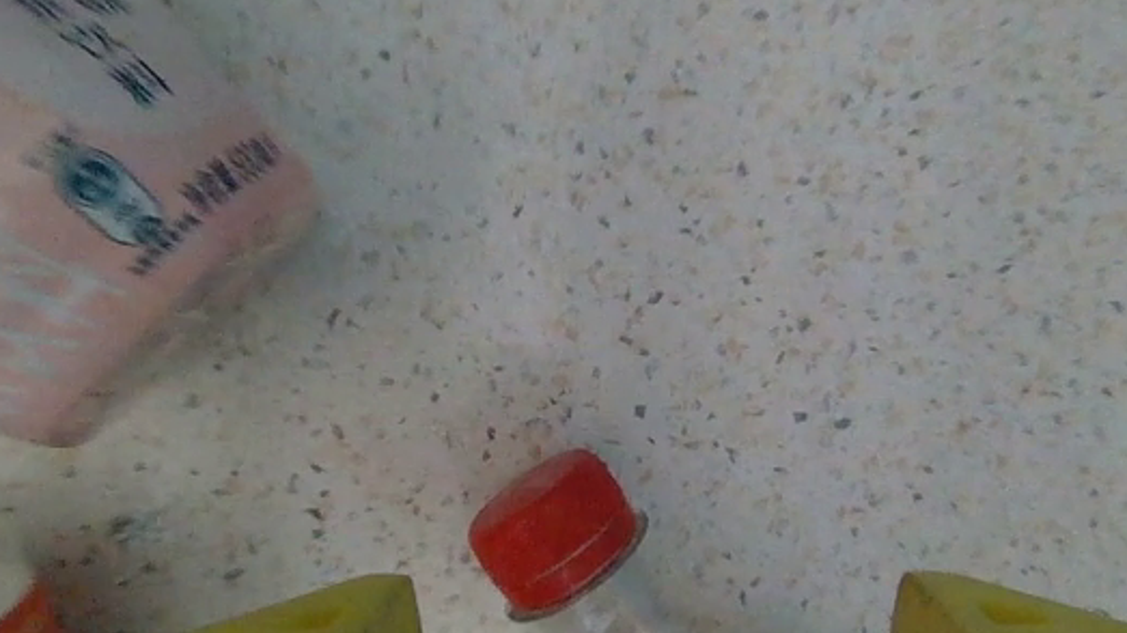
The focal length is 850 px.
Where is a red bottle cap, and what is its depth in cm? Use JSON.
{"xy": [561, 528], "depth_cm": 15.1}
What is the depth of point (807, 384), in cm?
20.3
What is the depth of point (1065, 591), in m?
0.23
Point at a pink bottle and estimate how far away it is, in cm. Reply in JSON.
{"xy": [126, 190], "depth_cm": 10.3}
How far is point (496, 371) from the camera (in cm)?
17.9
